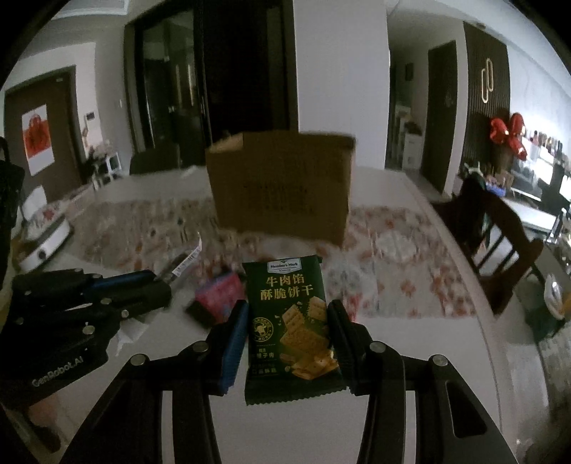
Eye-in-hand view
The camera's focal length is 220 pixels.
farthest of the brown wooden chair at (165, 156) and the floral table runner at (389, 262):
the brown wooden chair
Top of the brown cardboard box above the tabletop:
15.0 cm
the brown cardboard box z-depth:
30.9 cm
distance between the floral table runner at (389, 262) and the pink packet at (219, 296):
24.3 cm
